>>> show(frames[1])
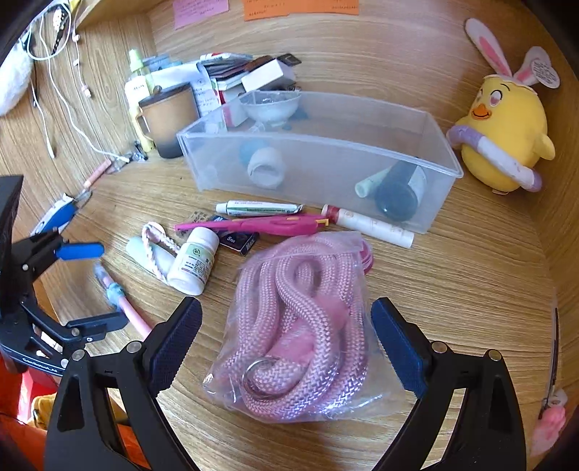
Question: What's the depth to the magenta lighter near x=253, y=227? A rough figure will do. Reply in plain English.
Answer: Looks like 7 in.

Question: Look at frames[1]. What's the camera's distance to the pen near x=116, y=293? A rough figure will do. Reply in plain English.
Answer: 6 in.

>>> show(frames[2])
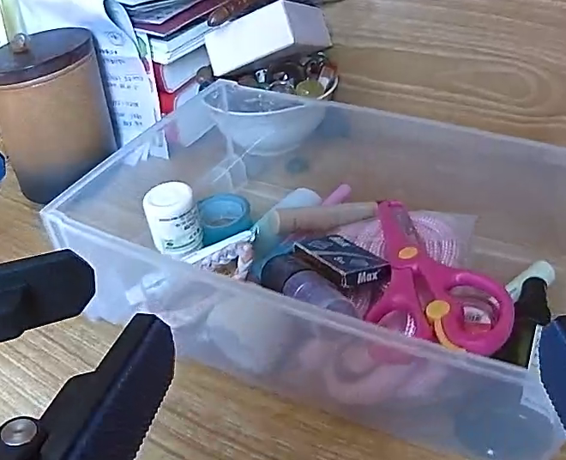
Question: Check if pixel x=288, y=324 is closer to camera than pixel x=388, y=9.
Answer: yep

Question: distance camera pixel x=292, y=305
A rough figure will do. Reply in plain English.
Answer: That's 8 in.

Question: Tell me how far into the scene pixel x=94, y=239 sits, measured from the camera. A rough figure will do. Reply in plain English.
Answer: 9 in or so.

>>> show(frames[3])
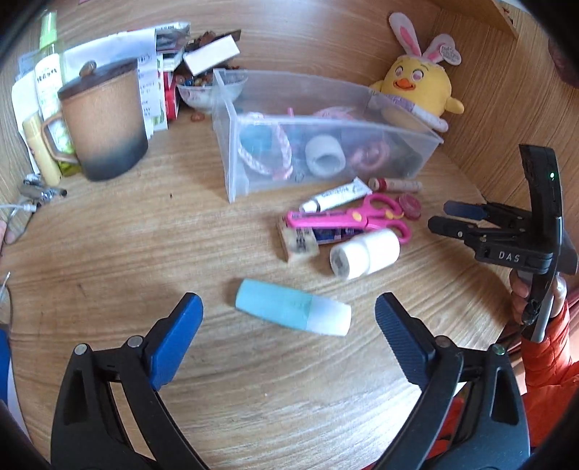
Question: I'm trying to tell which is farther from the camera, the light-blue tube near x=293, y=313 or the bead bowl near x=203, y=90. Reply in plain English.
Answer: The bead bowl.

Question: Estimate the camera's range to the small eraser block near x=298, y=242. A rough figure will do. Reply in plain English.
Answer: It's roughly 6 in from the lens.

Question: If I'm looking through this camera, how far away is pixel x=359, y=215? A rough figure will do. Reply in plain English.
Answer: Estimated at 7 in.

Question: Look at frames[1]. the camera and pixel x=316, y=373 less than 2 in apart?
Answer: nope

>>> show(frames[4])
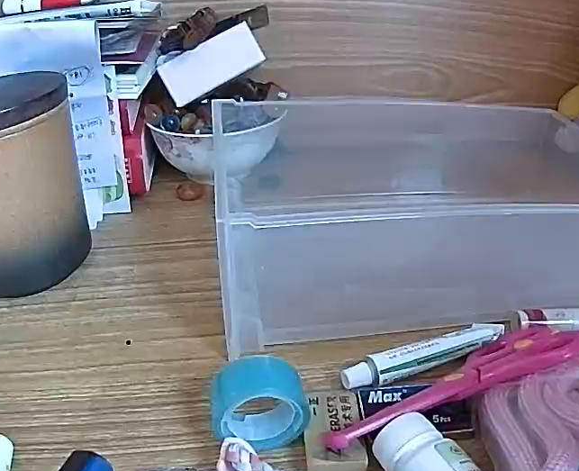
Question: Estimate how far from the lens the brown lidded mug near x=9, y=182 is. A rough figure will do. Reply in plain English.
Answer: Depth: 10 in.

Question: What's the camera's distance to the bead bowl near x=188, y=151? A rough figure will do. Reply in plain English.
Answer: 15 in, roughly.

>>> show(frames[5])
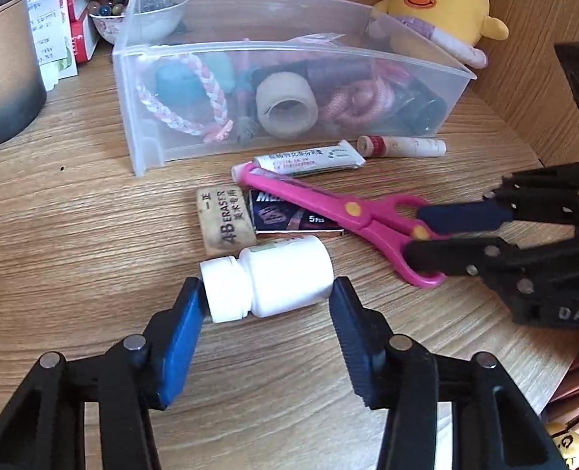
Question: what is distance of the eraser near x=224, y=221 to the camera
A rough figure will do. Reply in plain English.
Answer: That's 5 in.

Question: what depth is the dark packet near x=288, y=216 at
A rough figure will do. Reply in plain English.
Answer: Maybe 6 in.

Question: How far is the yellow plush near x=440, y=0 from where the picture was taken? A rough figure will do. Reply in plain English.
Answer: Around 10 in.

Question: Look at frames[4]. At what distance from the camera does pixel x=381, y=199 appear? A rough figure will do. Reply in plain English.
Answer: Around 16 in.

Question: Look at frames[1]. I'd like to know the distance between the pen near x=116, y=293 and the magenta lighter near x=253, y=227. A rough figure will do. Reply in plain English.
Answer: I'd say 5 in.

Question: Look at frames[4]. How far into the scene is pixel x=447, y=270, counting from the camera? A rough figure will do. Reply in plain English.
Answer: The camera is 10 in from pixel x=447, y=270.

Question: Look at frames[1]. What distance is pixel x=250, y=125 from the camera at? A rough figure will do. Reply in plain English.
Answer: That's 12 in.

